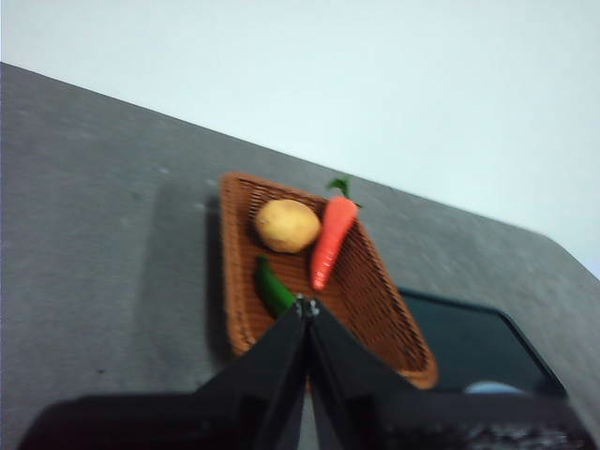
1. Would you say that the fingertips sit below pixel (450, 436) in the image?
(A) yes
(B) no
(B) no
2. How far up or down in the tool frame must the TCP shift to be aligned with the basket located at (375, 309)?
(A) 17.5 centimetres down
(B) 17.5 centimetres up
(A) 17.5 centimetres down
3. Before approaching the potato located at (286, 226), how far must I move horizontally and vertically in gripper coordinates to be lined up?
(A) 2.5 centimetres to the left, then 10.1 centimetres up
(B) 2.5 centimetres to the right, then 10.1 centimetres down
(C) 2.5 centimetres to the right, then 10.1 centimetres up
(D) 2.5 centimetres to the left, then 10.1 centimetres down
(D) 2.5 centimetres to the left, then 10.1 centimetres down
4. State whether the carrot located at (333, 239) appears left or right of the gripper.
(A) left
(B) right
(B) right
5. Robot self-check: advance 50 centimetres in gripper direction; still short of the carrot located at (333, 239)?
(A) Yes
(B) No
(B) No
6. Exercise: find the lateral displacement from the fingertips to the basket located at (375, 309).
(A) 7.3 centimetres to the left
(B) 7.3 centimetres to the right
(B) 7.3 centimetres to the right
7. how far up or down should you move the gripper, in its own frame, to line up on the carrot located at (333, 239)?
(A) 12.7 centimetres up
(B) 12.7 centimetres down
(B) 12.7 centimetres down
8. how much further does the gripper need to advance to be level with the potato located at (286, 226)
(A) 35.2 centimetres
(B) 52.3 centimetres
(A) 35.2 centimetres
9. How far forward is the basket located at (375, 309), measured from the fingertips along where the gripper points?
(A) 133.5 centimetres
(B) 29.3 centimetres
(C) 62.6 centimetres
(B) 29.3 centimetres
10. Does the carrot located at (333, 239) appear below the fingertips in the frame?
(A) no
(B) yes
(A) no
